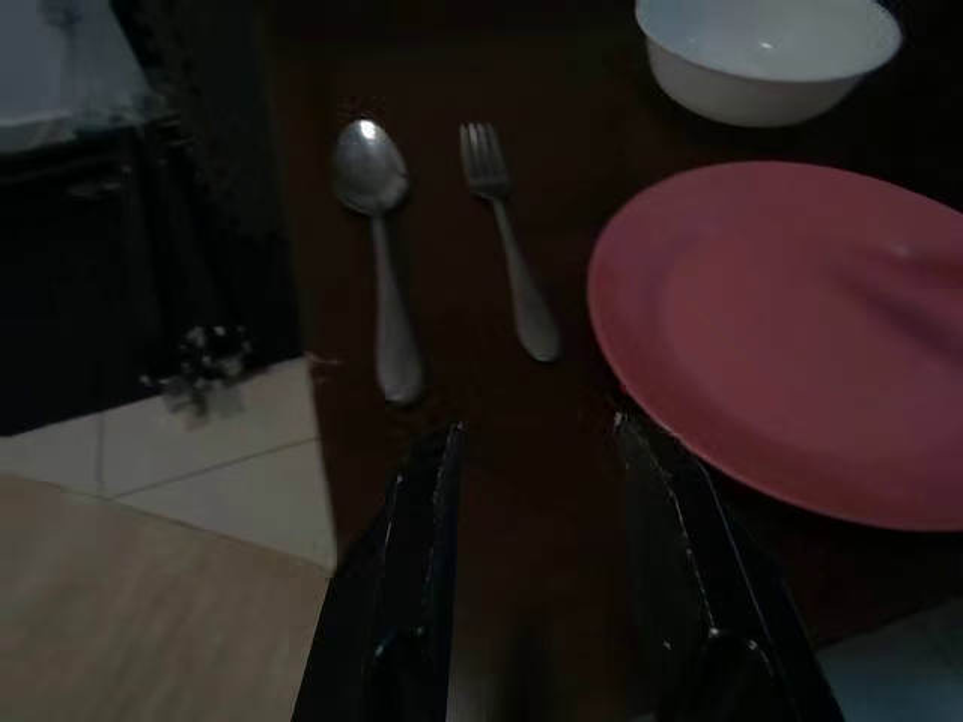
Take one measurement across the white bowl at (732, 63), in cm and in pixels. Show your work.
Real size ≈ 13.1 cm
Endpoints: (650, 63), (884, 63)
Apparent size = 884 − 650 = 234 px
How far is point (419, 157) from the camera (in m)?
0.362
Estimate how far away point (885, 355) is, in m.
0.260
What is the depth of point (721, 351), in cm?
26.4
